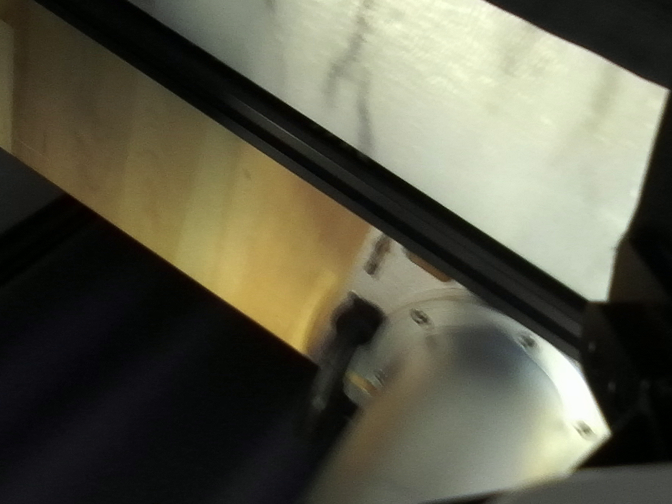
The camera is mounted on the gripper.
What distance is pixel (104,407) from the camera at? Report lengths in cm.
about 67.6 cm

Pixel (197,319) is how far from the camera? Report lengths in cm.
about 76.9 cm

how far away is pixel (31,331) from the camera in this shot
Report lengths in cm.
about 70.8 cm

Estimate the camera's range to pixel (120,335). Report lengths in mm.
about 731 mm

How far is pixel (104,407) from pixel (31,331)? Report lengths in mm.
about 103 mm

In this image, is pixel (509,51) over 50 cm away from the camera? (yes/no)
no

